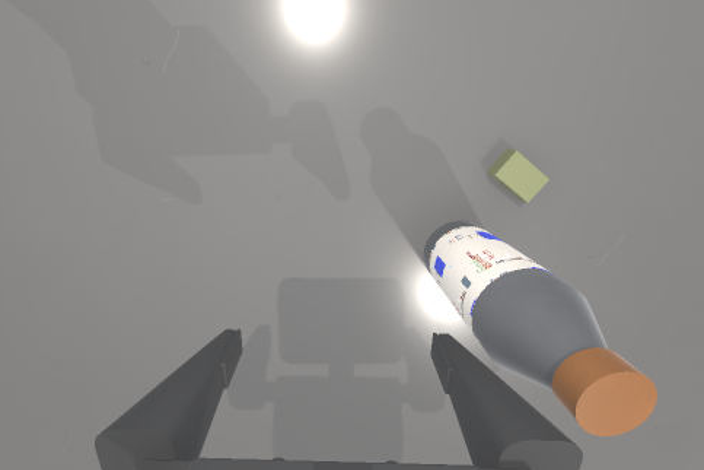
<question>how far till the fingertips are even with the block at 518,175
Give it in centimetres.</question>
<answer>9.1 centimetres</answer>
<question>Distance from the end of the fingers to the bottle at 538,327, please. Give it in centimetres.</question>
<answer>9.5 centimetres</answer>
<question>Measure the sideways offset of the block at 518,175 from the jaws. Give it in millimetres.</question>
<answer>Right 130 millimetres</answer>
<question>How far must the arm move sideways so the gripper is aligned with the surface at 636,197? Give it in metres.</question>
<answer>Right 0.235 metres</answer>
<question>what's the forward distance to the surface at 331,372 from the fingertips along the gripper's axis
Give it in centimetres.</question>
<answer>9.4 centimetres</answer>
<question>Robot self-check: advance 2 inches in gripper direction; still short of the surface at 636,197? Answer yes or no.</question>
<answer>Yes</answer>
